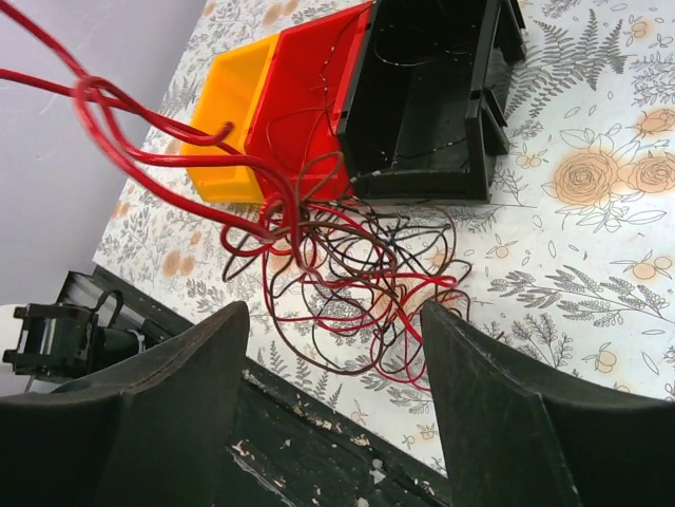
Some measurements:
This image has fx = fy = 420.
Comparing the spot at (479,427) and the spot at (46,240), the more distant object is the spot at (46,240).
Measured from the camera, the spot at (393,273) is 361 millimeters away.
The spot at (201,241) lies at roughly 552 millimeters from the camera.
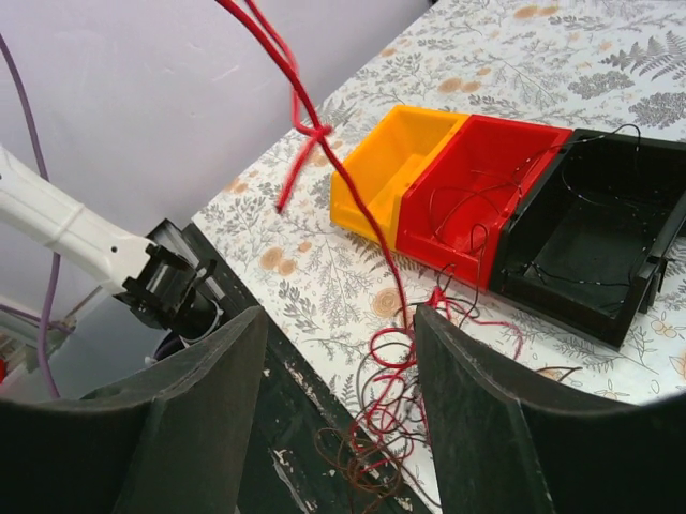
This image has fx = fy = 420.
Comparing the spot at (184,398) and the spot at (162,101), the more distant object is the spot at (162,101).
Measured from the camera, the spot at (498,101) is 612 millimeters away.
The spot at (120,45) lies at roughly 654 millimeters from the camera.
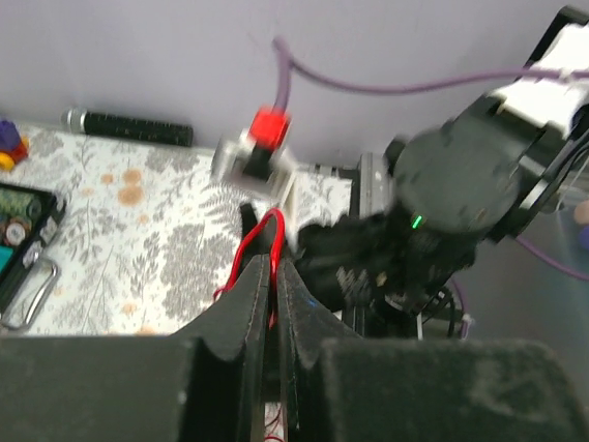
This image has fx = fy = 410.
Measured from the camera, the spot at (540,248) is 655 millimeters away.
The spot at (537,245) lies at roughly 657 millimeters from the camera.
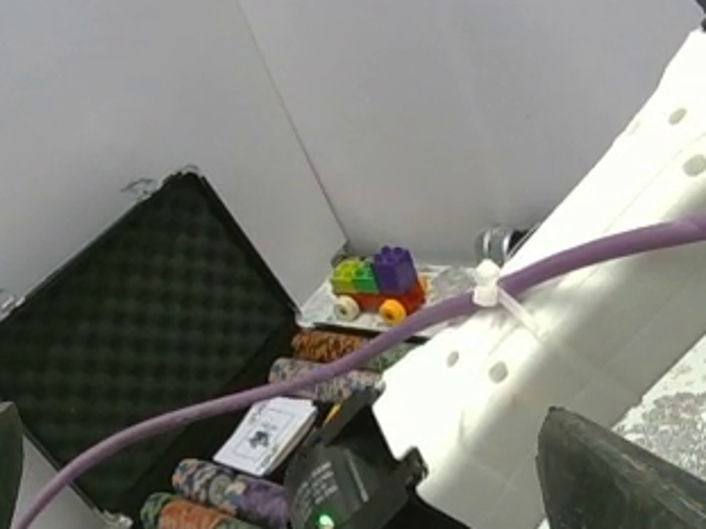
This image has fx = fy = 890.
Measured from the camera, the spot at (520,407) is 286 millimeters away.
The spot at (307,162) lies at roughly 1084 millimeters from the camera.
